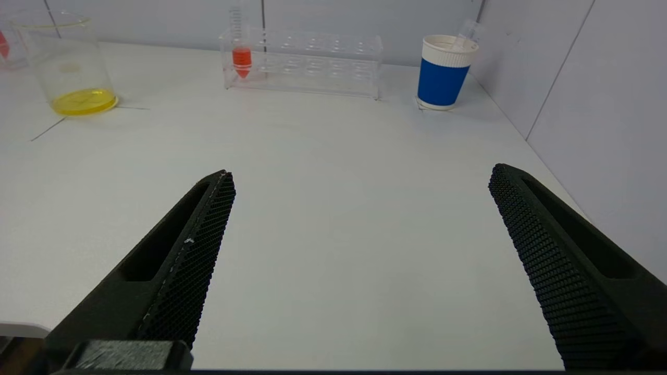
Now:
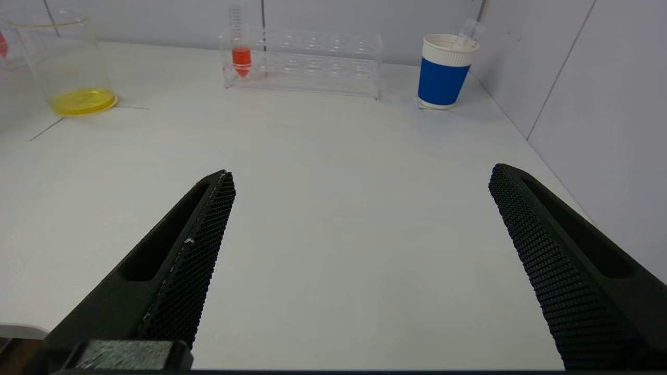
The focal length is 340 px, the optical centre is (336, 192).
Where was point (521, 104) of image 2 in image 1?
[521, 105]
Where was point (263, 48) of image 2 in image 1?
[264, 48]
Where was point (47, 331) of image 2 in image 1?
[48, 330]
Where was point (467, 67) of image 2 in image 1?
[466, 68]
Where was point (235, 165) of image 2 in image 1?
[236, 165]
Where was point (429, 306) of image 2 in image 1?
[428, 305]
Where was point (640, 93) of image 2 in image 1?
[638, 94]
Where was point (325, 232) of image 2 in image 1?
[325, 232]
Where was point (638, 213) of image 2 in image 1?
[636, 213]
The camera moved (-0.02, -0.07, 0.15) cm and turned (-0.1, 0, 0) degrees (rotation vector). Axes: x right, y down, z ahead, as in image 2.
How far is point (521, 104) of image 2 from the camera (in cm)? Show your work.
Same point in image 1: (521, 105)
Lens distortion: small
Without the rotation = (521, 105) rotated by (0.1, 0, 0) degrees = (521, 104)
Disparity in x = 521 - 521 = 0 px, too small to triangulate
Depth by eye ≈ 47.5 cm
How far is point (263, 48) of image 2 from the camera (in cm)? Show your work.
Same point in image 1: (264, 48)
Lens distortion: small
Without the rotation = (264, 48) rotated by (0.1, 0, 0) degrees = (264, 47)
Disparity in x = 264 - 263 = 1 px, too small to triangulate
Depth by eye ≈ 66.5 cm
